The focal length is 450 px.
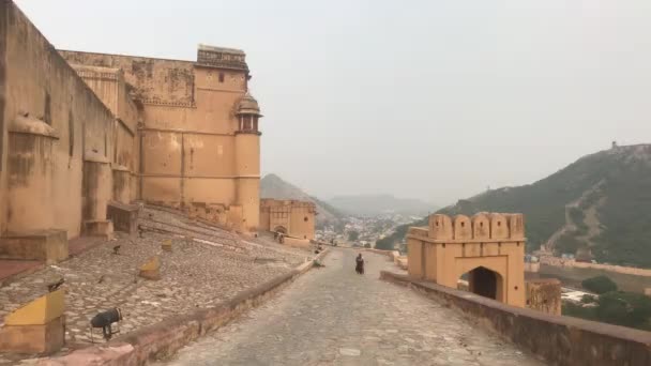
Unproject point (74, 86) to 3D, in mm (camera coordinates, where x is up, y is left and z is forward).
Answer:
(2524, 6540, 11742)

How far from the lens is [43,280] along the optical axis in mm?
6820

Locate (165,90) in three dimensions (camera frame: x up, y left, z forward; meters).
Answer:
(5.98, 10.34, 29.12)

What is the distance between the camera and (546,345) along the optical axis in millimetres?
4797

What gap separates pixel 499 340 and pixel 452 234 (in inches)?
259

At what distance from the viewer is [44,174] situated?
8.61m

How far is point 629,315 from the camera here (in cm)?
3719

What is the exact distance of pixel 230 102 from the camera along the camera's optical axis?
98.9 ft

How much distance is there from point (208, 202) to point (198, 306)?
23.2 m

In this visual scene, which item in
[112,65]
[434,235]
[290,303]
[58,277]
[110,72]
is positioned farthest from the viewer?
[112,65]

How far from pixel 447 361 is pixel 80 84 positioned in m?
11.9

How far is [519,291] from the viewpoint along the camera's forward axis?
13906 mm

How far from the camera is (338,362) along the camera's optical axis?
4.78 m

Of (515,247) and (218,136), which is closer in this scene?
(515,247)

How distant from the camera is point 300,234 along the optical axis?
122 feet

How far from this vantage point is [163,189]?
95.1 ft

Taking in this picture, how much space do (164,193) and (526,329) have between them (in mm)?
26967

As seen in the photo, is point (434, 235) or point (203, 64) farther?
point (203, 64)

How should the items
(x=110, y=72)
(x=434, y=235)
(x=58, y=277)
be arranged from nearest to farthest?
(x=58, y=277)
(x=434, y=235)
(x=110, y=72)

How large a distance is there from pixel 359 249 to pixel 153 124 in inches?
747

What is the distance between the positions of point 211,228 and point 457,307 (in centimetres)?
1872

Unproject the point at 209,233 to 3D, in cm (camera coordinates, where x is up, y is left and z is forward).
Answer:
(-241, 551, 2139)
